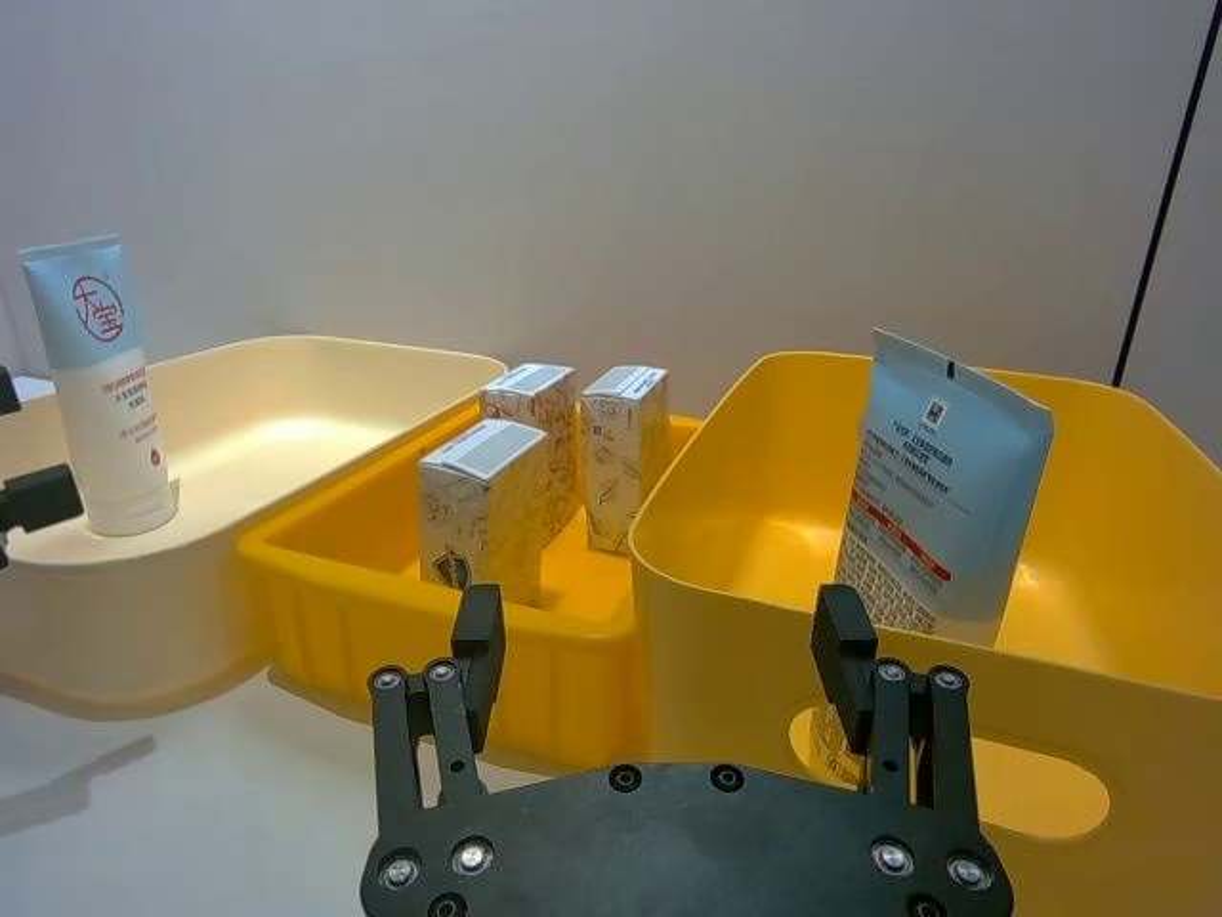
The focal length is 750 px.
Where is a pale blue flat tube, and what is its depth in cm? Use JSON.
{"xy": [940, 488], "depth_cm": 20.6}
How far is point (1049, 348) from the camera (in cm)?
44.3
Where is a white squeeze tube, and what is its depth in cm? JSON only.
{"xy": [96, 383], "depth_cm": 42.3}
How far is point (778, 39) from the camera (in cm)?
43.6
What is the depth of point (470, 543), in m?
0.326
